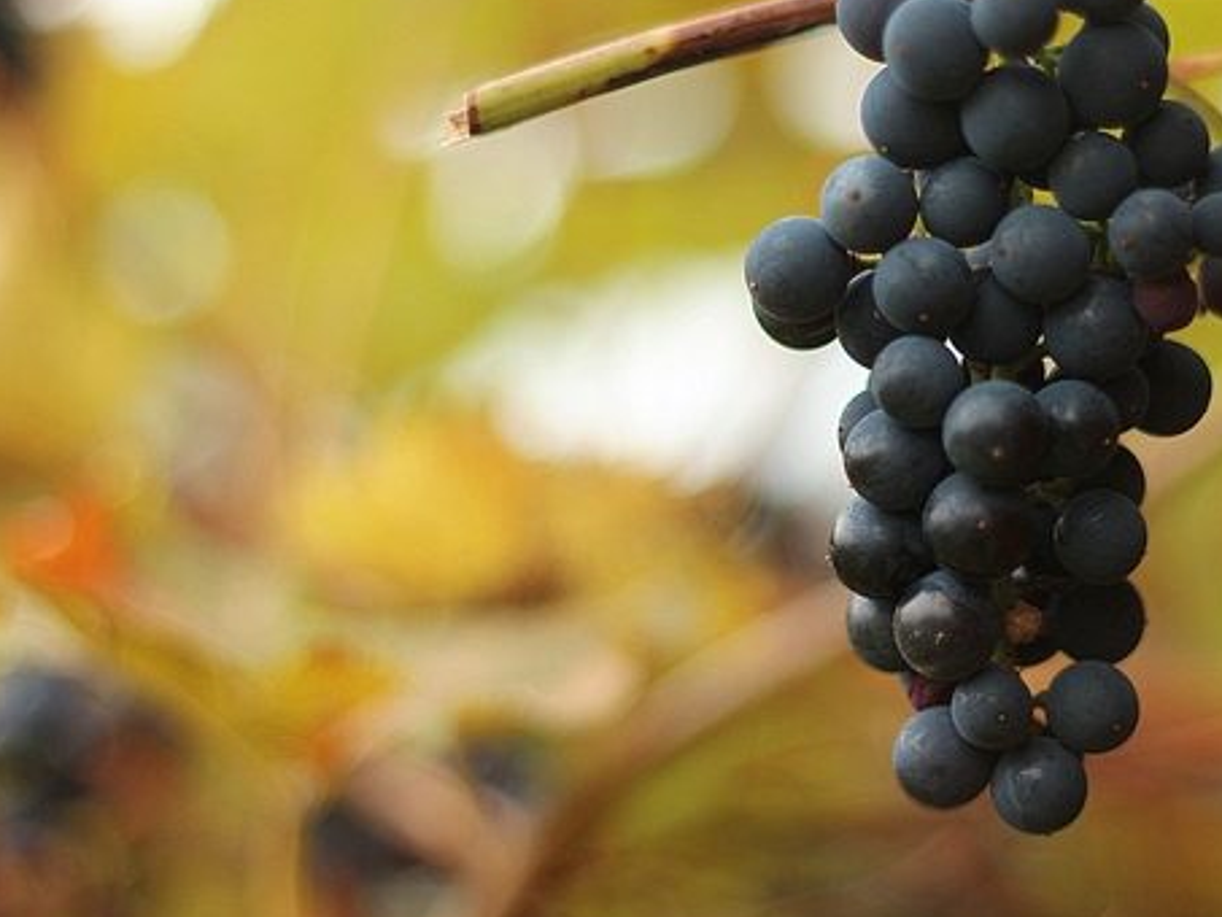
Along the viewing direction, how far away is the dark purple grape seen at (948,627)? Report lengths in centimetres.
29.3 centimetres

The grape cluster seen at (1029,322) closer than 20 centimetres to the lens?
Nope

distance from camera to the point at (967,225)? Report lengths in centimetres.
30.0 centimetres

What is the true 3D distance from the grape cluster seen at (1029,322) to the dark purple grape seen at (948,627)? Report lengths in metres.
0.039 metres

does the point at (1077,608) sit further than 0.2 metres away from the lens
Yep

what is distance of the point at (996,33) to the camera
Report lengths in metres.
0.290 metres

